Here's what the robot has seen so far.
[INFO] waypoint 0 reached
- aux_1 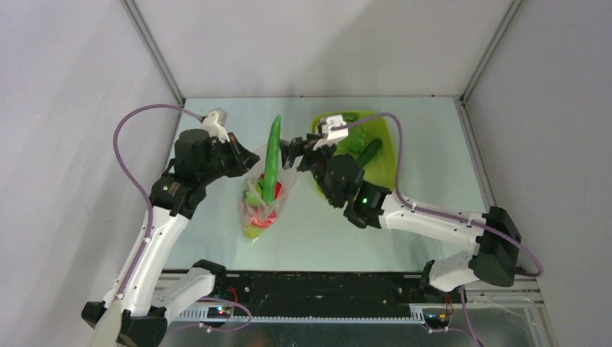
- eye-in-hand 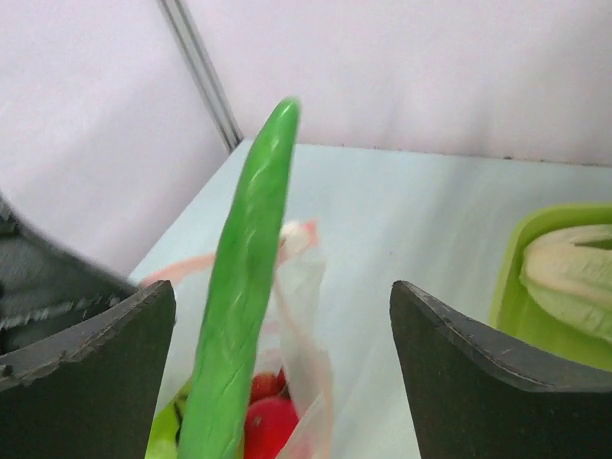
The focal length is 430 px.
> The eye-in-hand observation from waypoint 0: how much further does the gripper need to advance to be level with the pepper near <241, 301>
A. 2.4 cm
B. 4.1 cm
A.
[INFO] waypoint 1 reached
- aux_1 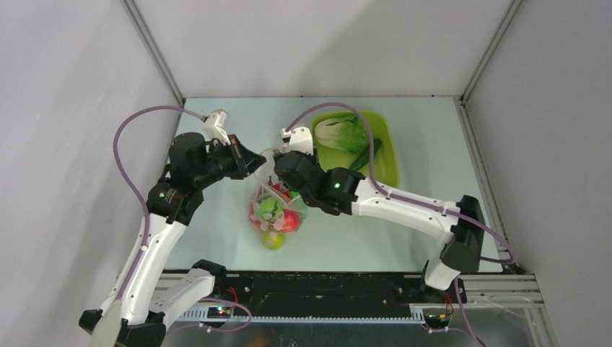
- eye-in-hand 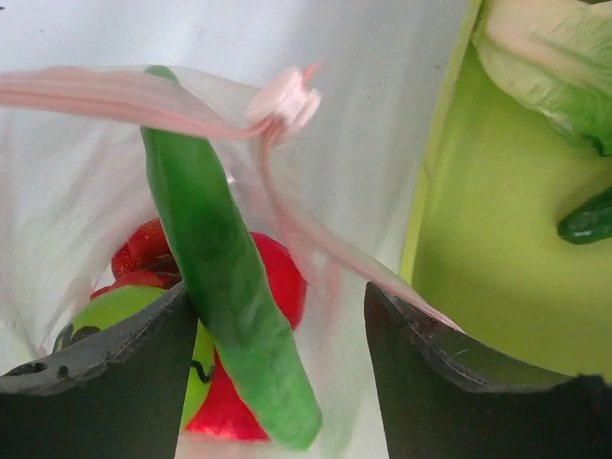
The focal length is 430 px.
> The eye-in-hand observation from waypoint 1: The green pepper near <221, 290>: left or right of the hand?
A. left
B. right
A.
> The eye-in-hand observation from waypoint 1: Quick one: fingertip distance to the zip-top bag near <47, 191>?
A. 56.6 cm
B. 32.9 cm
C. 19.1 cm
B.
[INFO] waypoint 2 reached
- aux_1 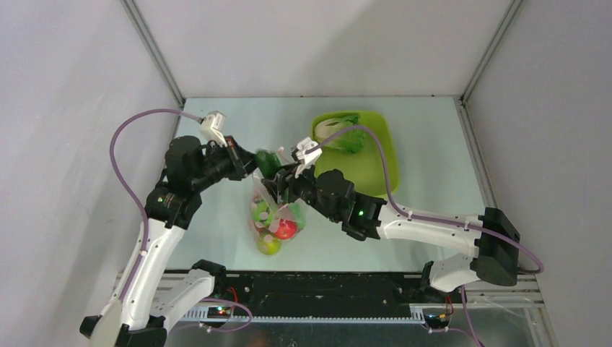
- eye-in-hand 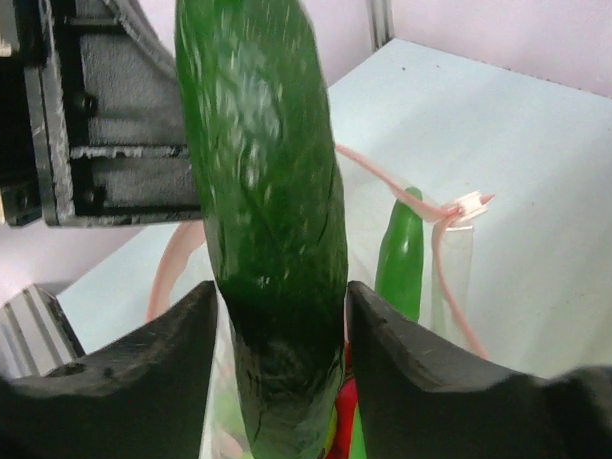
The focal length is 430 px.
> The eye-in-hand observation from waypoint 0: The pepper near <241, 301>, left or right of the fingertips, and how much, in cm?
1.9 cm left
